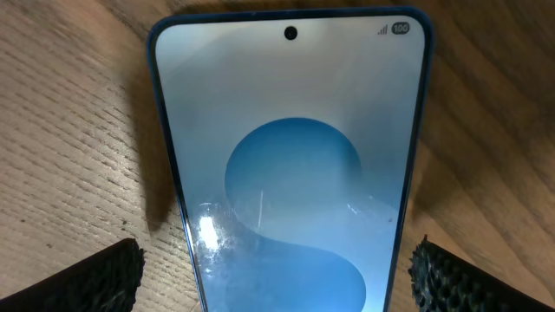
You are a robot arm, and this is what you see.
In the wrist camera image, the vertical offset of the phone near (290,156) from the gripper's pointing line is 3.3 cm up.
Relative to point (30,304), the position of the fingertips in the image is higher.
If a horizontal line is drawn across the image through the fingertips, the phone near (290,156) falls above it.
